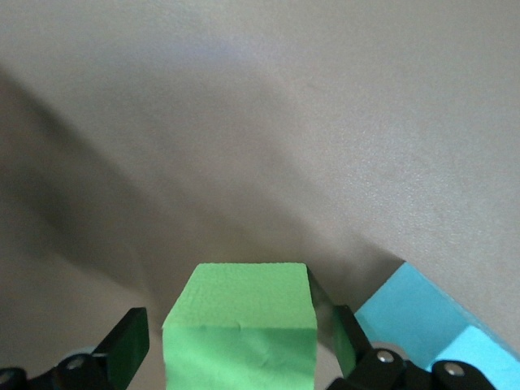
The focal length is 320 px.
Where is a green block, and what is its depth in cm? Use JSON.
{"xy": [239, 328], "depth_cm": 11.8}
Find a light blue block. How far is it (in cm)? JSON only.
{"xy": [410, 314], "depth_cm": 13.9}
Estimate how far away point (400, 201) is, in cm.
16.4
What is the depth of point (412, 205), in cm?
16.4
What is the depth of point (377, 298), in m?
0.166
